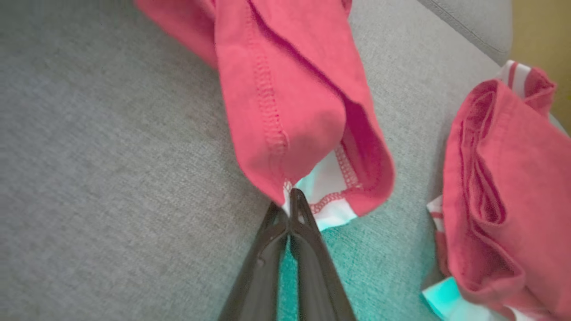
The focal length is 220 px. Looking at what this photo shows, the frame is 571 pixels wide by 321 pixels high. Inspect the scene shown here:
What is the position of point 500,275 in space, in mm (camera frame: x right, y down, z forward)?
(86, 39, 84)

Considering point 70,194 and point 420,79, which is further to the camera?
point 420,79

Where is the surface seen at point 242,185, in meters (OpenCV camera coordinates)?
(-0.019, 0.003, 0.098)

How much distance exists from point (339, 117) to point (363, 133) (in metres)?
0.014

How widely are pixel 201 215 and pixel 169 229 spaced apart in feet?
0.043

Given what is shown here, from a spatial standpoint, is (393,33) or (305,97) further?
(393,33)

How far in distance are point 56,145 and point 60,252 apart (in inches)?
1.64

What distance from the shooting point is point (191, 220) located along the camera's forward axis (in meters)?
0.089

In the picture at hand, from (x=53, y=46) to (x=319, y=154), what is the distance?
0.128 m

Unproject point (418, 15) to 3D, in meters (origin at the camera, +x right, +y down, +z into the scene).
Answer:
(0.131, -0.161, 0.210)

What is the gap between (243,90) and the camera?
0.081 metres

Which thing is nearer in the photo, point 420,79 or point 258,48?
point 258,48

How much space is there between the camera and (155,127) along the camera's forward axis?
95mm

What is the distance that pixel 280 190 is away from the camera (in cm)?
8.7

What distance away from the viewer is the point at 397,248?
11.1 cm

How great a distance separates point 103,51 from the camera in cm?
9.8

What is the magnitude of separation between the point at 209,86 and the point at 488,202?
0.144 meters

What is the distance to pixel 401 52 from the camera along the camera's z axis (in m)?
0.166

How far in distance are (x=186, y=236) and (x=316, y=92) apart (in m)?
0.077

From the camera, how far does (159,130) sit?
9.5 cm

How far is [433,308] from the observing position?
0.104 m

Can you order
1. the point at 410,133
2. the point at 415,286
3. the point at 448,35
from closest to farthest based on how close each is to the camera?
the point at 415,286, the point at 410,133, the point at 448,35

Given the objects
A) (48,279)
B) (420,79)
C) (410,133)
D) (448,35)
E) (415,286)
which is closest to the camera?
(48,279)
